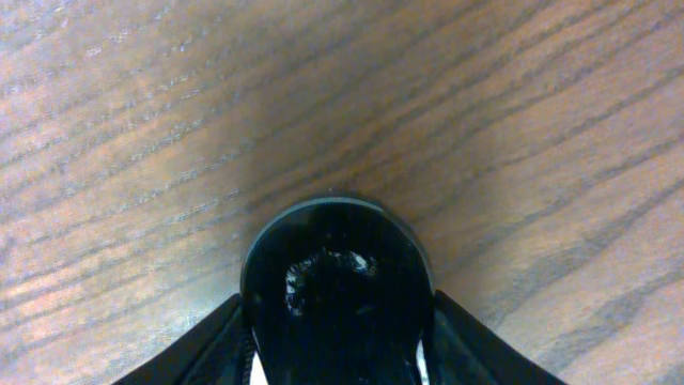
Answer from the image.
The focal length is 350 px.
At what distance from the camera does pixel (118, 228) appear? 102 mm
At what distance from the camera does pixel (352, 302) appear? 82 mm
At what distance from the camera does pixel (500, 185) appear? 95 mm
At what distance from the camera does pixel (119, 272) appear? 104 mm
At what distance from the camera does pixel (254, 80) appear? 96 mm
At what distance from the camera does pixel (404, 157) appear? 96 mm
